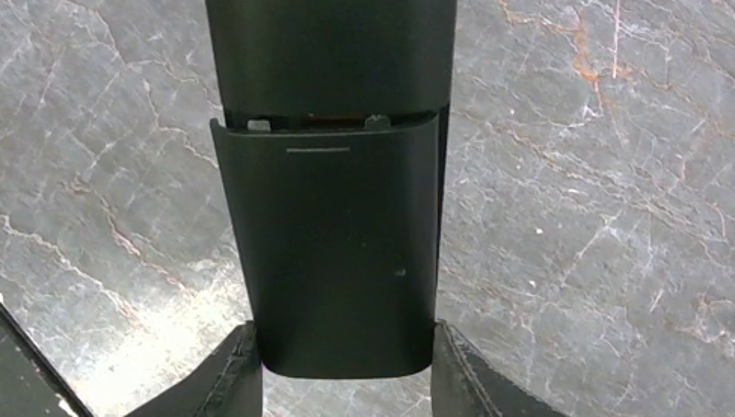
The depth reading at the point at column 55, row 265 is 31.3 cm.
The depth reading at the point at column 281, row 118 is 11.1 cm.
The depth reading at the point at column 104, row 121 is 33.2 cm.
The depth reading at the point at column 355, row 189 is 11.6 cm.
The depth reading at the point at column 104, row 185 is 32.4 cm.
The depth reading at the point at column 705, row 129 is 34.0 cm.
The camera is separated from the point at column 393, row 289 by 12.8 cm.
